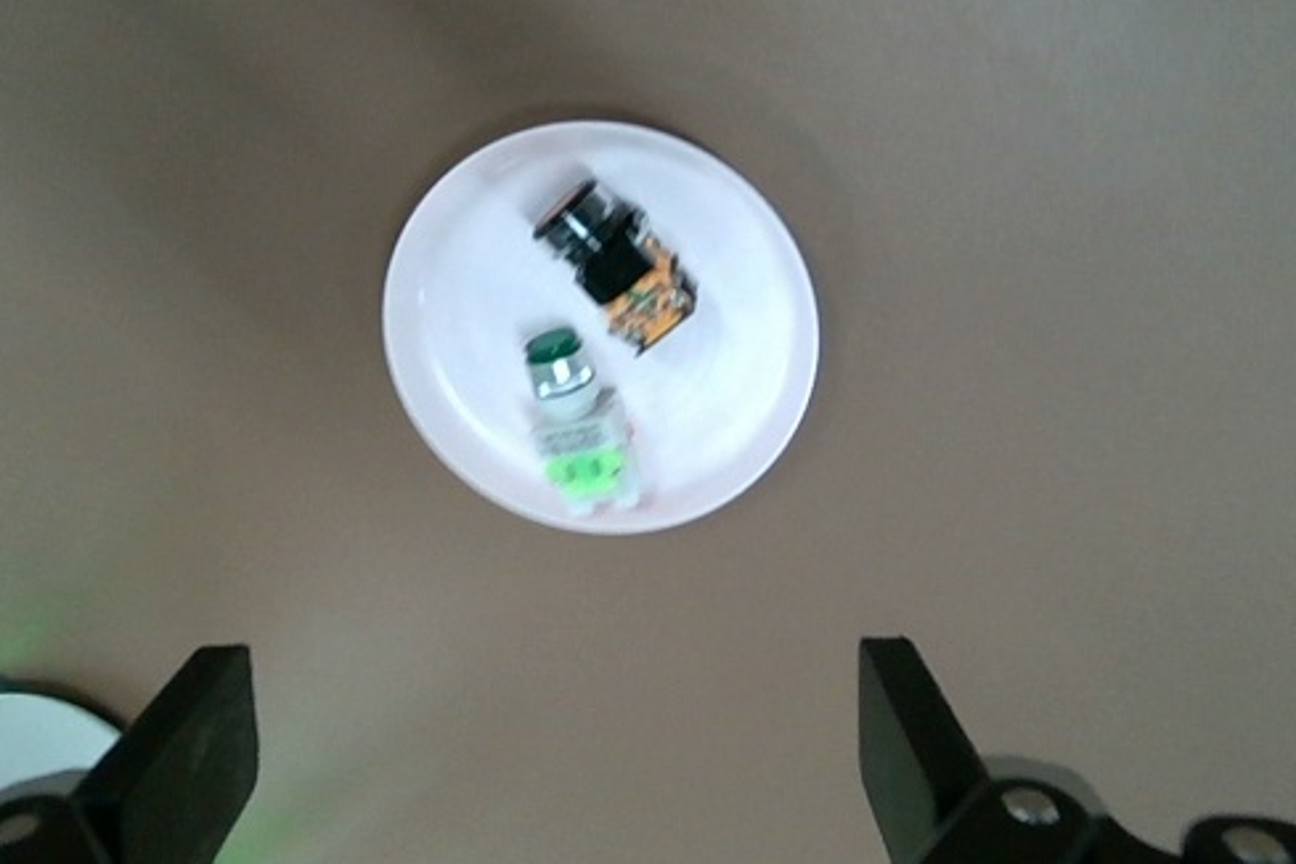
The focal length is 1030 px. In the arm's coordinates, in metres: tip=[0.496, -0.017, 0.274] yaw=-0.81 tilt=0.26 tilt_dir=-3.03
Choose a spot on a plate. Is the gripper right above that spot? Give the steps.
Plate: at (714, 398)
Spot straight below the gripper: (692, 228)
Gap right in the picture ≈ 0.010 m
Gap up in the picture ≈ -0.075 m
Picture right, in the arm's axes = (cos(yaw), sin(yaw)) = (cos(-0.81), sin(-0.81)) = (0.689, -0.724)
Picture up, in the arm's axes = (-sin(yaw), cos(yaw)) = (0.724, 0.689)
Move = gap right · picture right + gap up · picture up = 0.010 · (0.689, -0.724) + (-0.075) · (0.724, 0.689) = (-0.047, -0.059) m
Goal = tip + move = (0.496, -0.017) + (-0.047, -0.059) = (0.449, -0.076) m
Length of the move = √((-0.047)² + (-0.059)²) = 0.075 m
Lined up (within 0.02 m)? 0.075 ≥ 0.02, so no
